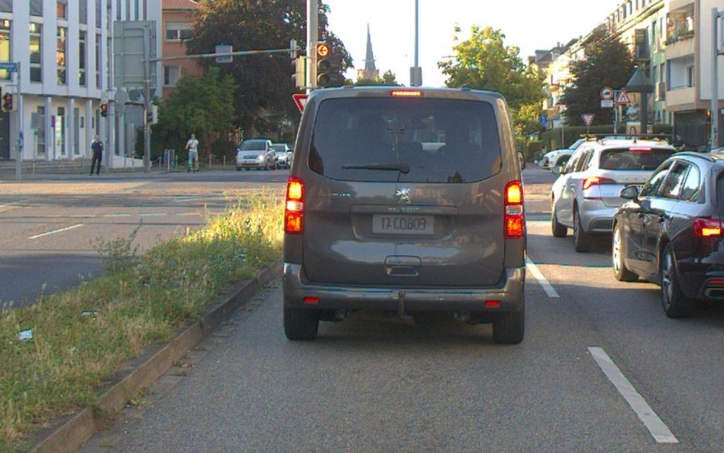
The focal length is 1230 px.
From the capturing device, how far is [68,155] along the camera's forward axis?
2983 inches

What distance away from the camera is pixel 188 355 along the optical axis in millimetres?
8840

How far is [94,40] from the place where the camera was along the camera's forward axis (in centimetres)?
7576

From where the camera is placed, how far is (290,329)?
9601 mm

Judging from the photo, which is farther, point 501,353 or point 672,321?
point 672,321

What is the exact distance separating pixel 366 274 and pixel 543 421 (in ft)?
7.95

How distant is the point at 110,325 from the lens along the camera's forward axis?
350 inches

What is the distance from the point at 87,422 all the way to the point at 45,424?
0.30 meters

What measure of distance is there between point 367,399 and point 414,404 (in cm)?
131

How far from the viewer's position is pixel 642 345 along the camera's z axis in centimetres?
928

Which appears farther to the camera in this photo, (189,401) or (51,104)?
(51,104)

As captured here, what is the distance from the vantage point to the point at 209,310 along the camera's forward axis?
10.1 m

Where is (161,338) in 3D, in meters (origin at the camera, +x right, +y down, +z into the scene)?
(-1.37, 0.73, 8.65)

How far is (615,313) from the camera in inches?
437

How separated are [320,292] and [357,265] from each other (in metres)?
0.32

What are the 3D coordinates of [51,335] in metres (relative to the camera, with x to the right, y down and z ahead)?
(-2.08, 0.69, 8.52)

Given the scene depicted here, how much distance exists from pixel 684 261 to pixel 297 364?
382 centimetres

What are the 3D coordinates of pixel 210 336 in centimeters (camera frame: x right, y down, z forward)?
(-117, 82, 979)

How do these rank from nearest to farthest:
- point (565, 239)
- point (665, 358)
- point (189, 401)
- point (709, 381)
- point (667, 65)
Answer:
point (189, 401)
point (709, 381)
point (665, 358)
point (565, 239)
point (667, 65)

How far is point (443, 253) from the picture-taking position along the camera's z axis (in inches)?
350

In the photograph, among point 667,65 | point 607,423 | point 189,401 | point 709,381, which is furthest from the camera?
point 667,65

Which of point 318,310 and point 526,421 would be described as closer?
point 526,421

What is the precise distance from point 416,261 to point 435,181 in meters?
0.57
